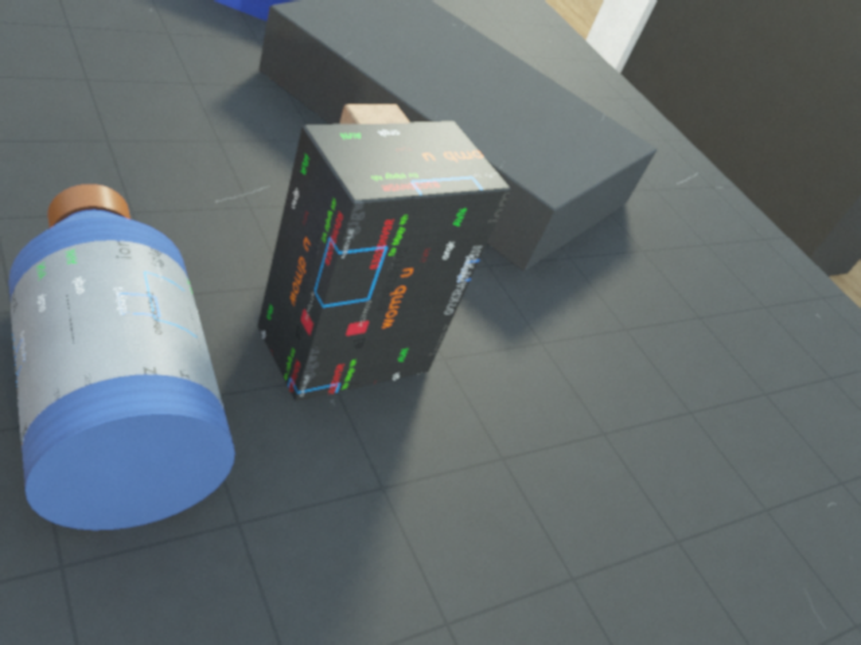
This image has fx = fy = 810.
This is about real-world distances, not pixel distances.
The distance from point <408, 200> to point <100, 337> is 106 mm.
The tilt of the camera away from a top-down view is 49°.
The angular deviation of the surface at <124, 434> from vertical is 0°.
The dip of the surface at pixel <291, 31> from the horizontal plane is 89°.
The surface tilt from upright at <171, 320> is 59°.
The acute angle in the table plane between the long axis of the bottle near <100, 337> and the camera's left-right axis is 68°.
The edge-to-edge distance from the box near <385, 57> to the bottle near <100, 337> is 172 mm.
